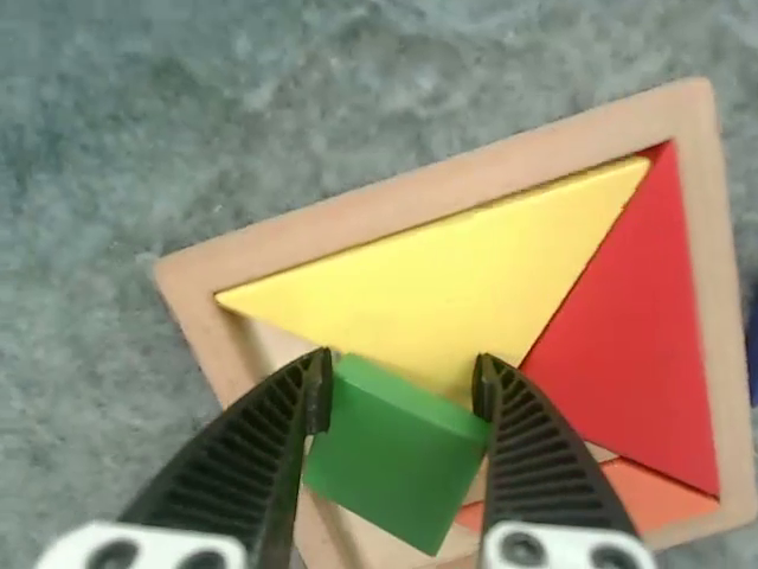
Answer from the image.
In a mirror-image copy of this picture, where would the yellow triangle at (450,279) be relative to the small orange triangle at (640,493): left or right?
right
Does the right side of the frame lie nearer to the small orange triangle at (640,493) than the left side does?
yes
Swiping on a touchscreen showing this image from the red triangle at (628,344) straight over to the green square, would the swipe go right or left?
left
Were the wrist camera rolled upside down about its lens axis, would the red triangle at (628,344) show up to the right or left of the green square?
left
